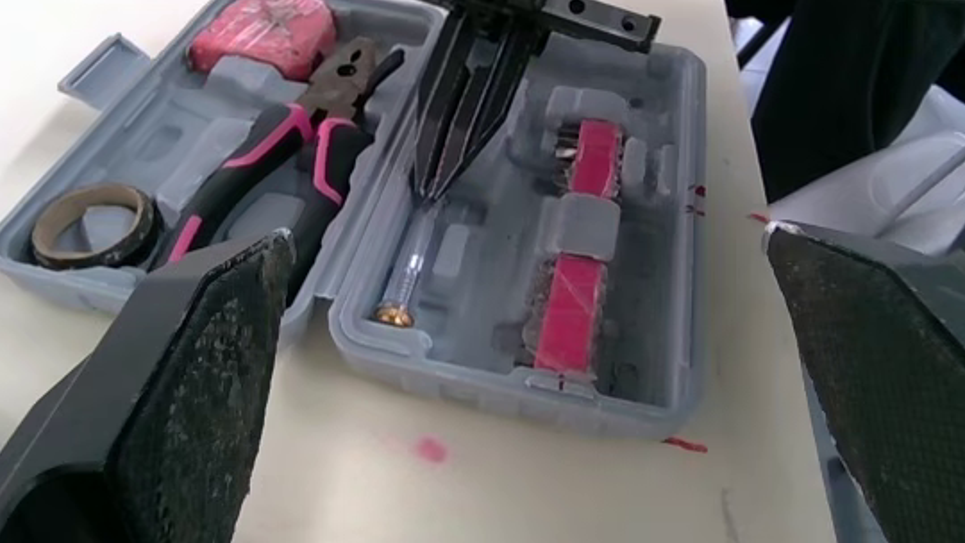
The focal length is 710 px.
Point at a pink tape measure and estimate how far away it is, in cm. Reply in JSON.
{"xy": [260, 33], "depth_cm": 32.0}
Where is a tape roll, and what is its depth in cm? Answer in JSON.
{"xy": [81, 225], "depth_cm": 25.0}
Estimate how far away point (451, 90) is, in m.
0.266
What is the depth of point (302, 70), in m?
0.313
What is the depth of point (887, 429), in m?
0.075
